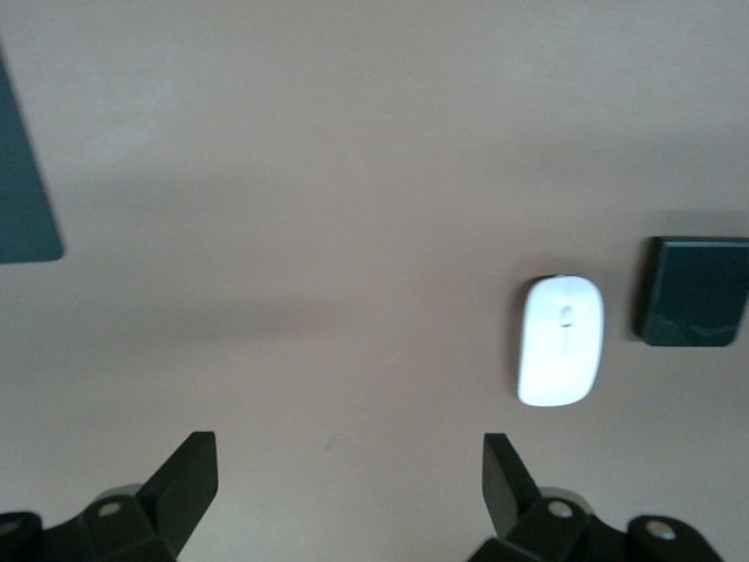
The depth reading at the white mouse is 33.5 centimeters.
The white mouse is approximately 6.0 centimeters in width.
